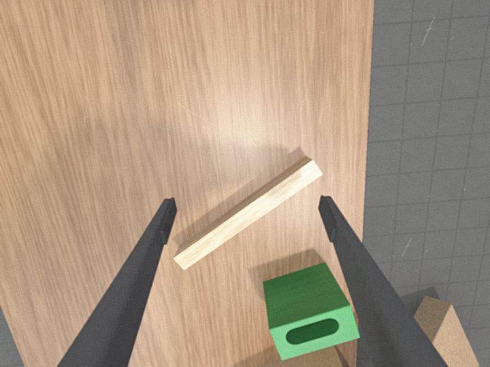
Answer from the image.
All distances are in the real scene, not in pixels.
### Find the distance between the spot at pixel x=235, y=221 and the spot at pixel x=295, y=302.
8.4 centimeters

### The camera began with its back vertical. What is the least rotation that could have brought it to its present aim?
75 deg

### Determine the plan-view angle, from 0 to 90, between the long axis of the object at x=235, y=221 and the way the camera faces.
57 deg

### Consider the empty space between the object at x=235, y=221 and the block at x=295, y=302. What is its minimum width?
6.6 centimeters

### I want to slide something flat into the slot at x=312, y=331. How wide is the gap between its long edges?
1.6 centimeters

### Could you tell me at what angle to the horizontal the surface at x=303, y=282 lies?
90 deg

